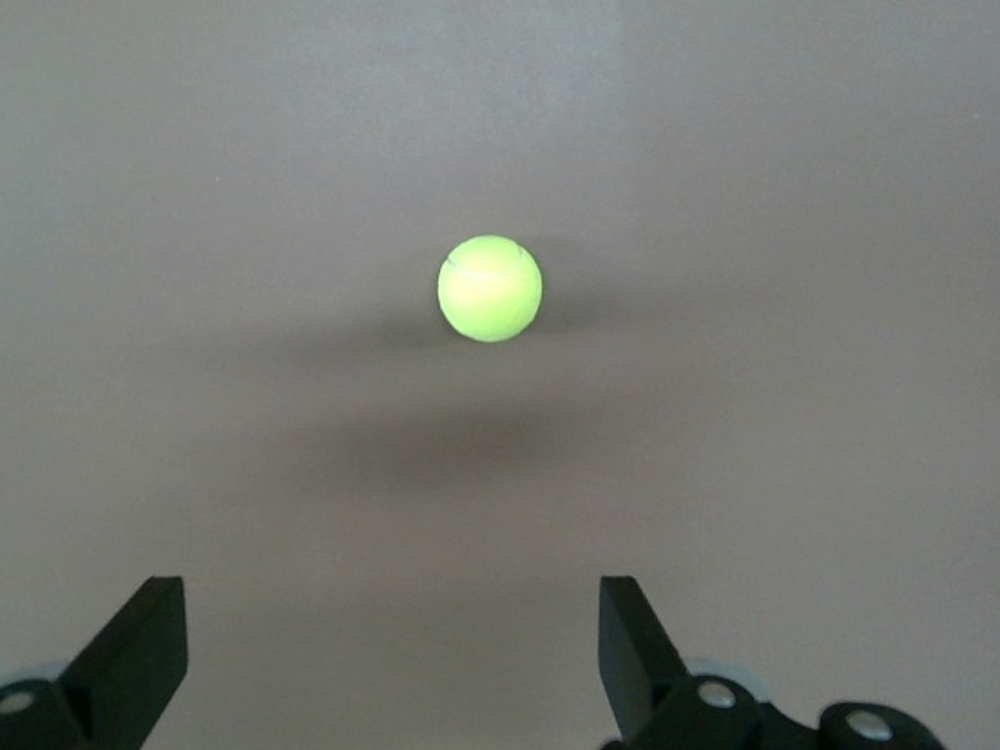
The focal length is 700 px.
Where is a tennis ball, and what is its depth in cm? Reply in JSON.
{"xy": [491, 279], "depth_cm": 43.2}
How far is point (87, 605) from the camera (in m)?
0.517
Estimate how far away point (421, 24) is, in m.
0.438
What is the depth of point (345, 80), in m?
0.445
